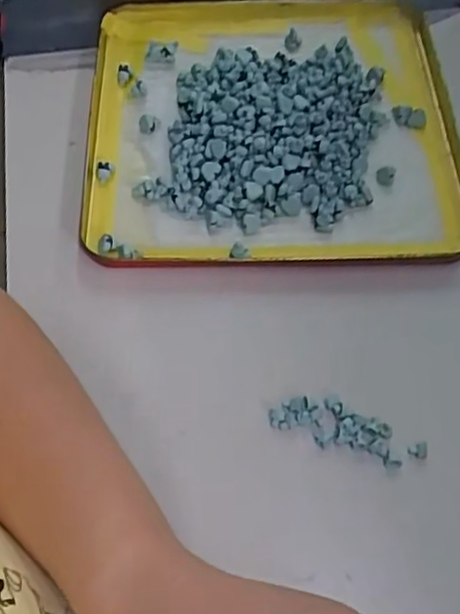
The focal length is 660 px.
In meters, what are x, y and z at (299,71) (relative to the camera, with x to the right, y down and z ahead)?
(0.048, -0.163, 0.469)

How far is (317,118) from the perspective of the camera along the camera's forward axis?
1.443ft

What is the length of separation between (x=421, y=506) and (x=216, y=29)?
38.7cm

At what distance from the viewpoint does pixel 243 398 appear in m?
0.348

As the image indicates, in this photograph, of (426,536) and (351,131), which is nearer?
(426,536)

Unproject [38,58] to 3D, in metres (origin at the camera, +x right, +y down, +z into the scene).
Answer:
(-0.143, -0.185, 0.497)

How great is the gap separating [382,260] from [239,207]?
92 millimetres

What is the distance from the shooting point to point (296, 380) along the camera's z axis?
0.351 m

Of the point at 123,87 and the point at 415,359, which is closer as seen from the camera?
the point at 415,359

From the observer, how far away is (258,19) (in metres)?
0.515

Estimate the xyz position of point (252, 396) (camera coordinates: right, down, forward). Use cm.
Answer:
(1.2, 4.8, 34.8)

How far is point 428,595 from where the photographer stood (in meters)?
0.301

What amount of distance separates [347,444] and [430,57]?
0.305m

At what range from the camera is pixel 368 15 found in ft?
1.701

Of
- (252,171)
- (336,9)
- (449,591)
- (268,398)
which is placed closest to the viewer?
(449,591)

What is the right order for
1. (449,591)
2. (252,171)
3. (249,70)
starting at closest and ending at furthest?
(449,591) → (252,171) → (249,70)

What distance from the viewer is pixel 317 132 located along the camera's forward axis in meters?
0.435

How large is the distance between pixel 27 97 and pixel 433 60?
1.021 ft

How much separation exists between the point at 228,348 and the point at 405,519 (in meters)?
0.126

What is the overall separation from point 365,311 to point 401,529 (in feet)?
0.394

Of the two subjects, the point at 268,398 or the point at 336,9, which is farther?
the point at 336,9

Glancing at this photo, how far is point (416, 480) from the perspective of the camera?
0.328m

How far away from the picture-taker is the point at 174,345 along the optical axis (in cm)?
36.5
